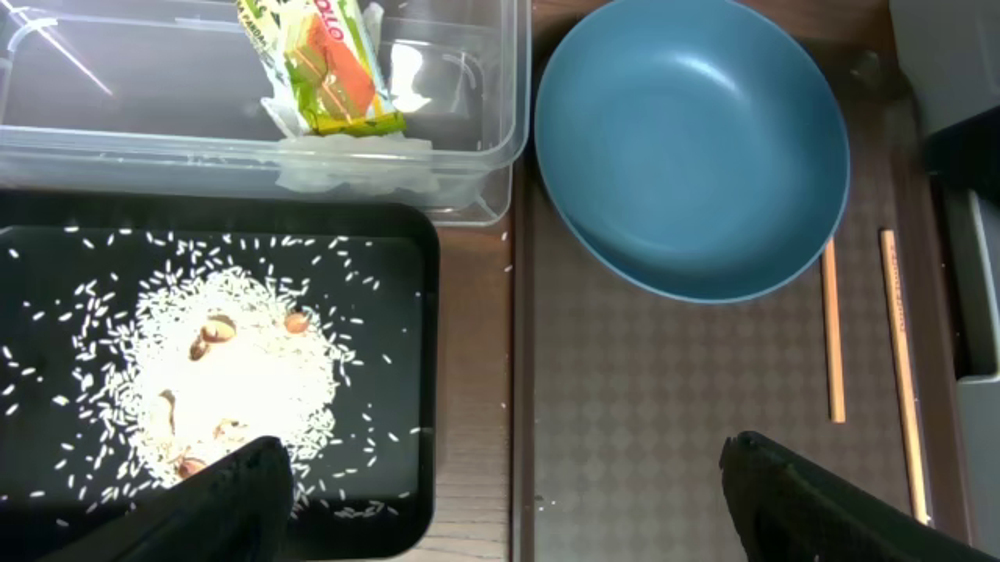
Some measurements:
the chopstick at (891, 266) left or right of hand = right
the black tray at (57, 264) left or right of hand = left
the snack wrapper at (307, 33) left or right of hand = left
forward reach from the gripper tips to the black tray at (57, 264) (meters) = 0.20
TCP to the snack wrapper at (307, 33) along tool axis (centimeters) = 21
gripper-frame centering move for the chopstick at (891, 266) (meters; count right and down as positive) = 0.27, 0.07
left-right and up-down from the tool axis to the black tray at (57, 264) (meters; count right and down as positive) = -0.26, 0.05
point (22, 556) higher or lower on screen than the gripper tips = lower
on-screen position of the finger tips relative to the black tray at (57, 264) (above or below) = below
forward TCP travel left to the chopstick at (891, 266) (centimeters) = 25
